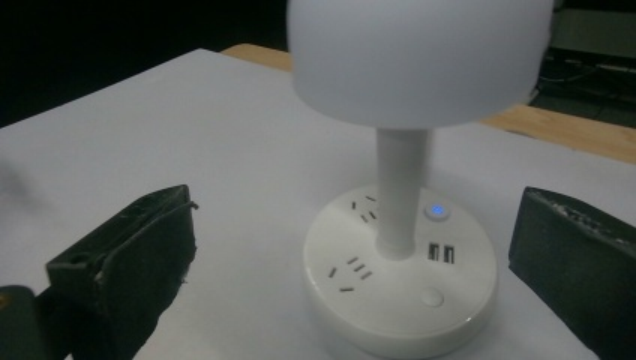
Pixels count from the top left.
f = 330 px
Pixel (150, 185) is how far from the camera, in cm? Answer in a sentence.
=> The depth of pixel (150, 185) is 31.8 cm.
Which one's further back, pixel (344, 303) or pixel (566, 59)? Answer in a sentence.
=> Of pixel (344, 303) and pixel (566, 59), the one farther from the camera is pixel (566, 59).
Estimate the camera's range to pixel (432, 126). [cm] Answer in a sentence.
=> From where the picture was taken, pixel (432, 126) is about 9.9 cm away.
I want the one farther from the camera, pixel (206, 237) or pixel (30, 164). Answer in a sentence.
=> Of the pair pixel (206, 237) and pixel (30, 164), the one farther out is pixel (30, 164).
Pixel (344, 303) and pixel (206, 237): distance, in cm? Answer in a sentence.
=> The 3D distance between pixel (344, 303) and pixel (206, 237) comes to 13.5 cm.
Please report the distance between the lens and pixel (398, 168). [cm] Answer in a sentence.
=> Judging by eye, pixel (398, 168) is 15.1 cm from the camera.
